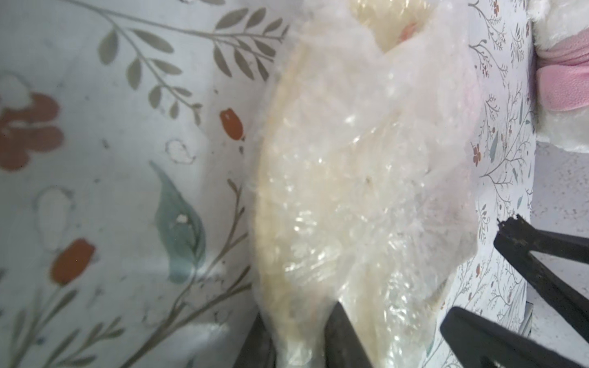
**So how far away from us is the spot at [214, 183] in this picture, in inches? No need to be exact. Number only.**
3

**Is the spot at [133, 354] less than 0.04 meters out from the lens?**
no

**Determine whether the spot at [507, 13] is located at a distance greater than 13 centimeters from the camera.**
yes

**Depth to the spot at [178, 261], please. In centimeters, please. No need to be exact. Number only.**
8

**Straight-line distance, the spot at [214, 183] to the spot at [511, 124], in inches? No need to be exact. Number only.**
13

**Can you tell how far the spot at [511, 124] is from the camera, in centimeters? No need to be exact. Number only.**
28

